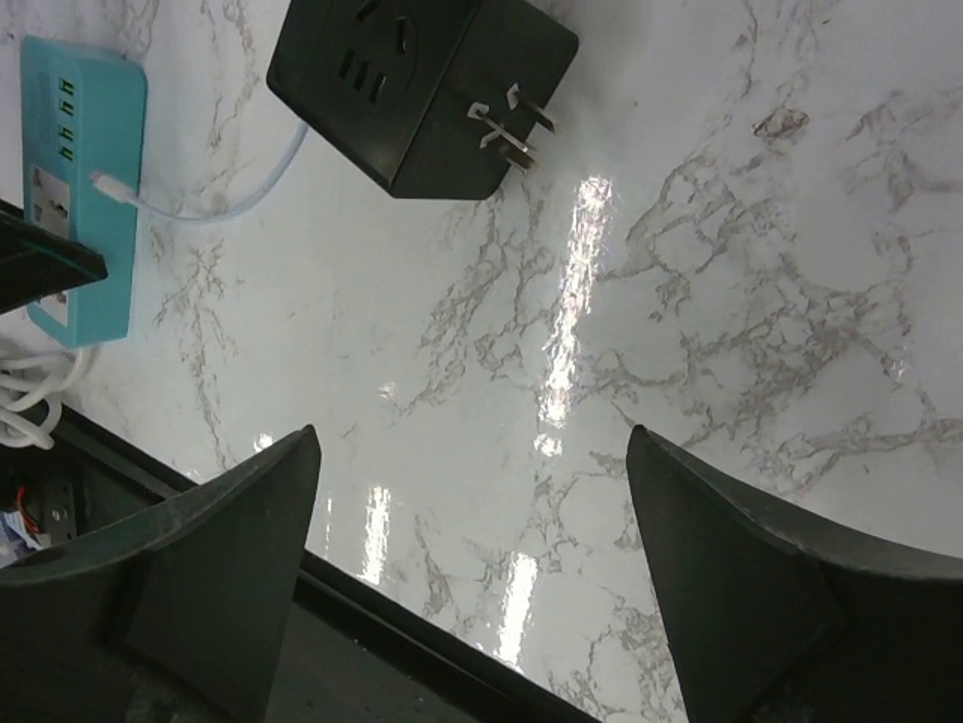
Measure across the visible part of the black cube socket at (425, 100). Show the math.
Physical span ≈ 8.4 cm
Edges: (280, 100), (549, 100)
Span in pixels = 549 − 280 = 269 px
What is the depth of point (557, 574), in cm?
23.3
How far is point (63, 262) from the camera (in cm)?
29.7
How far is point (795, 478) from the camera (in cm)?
18.0
